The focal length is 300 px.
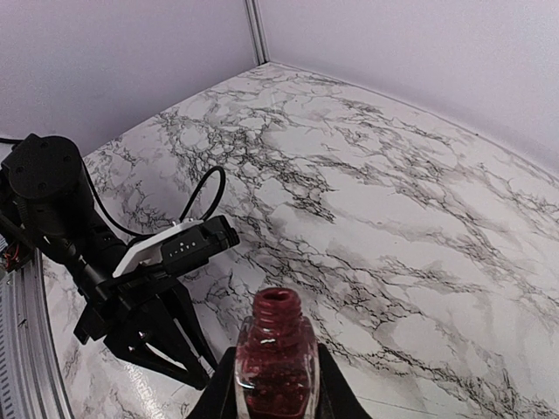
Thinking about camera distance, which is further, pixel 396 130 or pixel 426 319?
pixel 396 130

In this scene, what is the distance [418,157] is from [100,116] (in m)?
0.708

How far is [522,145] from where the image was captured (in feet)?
1.279

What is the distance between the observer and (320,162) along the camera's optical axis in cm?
44.3

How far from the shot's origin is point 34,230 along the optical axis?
189 millimetres

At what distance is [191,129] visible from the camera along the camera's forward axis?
59.1cm

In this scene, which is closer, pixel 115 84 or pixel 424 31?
pixel 424 31

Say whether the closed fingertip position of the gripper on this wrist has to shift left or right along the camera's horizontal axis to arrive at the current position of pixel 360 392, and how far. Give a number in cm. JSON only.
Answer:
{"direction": "right", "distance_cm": 7.6}

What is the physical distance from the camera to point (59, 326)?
307 mm

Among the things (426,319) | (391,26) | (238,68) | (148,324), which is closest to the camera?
(148,324)

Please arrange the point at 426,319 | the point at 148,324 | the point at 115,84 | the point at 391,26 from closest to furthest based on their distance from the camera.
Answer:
the point at 148,324 < the point at 426,319 < the point at 391,26 < the point at 115,84

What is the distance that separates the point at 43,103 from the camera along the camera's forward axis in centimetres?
53.7

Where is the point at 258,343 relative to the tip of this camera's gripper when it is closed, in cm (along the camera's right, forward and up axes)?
(-0.4, -2.6, 1.9)

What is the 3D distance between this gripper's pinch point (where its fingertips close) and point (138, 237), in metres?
0.154

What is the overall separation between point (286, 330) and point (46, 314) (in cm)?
42.8

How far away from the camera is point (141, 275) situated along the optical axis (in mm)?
217

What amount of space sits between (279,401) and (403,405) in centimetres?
21.8

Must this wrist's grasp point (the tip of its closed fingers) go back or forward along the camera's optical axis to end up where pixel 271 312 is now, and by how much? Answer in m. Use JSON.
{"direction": "back", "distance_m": 0.024}

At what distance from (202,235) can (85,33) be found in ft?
2.172

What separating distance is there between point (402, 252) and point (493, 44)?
1.247ft

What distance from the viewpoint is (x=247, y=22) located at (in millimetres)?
772

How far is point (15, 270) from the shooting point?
39.5 cm

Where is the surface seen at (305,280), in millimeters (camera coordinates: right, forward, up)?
(35, 311, -77)

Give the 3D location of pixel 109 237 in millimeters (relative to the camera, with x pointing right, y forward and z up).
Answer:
(-141, 236, -26)

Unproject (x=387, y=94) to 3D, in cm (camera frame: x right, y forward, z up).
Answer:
(24.7, 58.3, 24.1)

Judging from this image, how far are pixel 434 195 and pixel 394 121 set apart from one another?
0.630 feet
